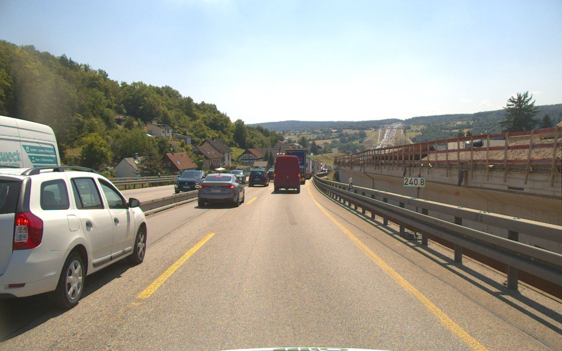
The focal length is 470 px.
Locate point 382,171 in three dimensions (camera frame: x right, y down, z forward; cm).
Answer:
(887, -13, 4345)

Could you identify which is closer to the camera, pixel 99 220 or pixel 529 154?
pixel 99 220

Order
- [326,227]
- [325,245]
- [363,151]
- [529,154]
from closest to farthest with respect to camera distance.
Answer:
1. [325,245]
2. [326,227]
3. [529,154]
4. [363,151]

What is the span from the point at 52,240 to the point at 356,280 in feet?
13.5

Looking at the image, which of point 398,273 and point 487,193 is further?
point 487,193

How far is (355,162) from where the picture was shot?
60461 millimetres

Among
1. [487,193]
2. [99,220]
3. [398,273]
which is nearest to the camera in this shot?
[99,220]

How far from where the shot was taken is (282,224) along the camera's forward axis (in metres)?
14.1

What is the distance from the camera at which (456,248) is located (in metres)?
8.50

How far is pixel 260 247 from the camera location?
9.79 meters

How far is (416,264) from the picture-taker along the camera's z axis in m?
8.13

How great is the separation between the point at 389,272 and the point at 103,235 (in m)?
4.22

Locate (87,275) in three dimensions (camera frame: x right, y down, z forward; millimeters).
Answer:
(-2413, 1200, 5770)

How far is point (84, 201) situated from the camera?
5789 millimetres

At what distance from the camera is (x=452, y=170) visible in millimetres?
25531

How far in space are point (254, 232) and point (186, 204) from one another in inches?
435

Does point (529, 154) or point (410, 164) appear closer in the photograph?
point (529, 154)

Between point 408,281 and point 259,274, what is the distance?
220 cm

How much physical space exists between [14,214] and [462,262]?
697 centimetres

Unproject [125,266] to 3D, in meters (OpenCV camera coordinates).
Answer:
(-2.47, 1.37, 7.27)

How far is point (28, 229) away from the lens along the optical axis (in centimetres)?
439

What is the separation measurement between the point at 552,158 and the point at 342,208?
318 inches

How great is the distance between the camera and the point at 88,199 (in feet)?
19.3
